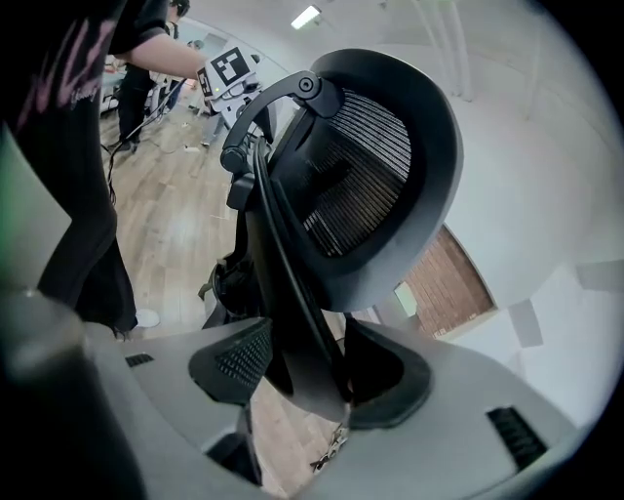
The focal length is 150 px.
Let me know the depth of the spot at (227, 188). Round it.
Approximately 1.6m
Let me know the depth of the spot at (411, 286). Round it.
Approximately 1.3m
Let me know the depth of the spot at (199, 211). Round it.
Approximately 1.2m
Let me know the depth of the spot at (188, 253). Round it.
Approximately 0.9m
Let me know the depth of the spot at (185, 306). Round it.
Approximately 0.7m
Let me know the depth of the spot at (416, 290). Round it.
Approximately 1.3m
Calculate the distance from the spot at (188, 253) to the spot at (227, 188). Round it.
Approximately 1.1m
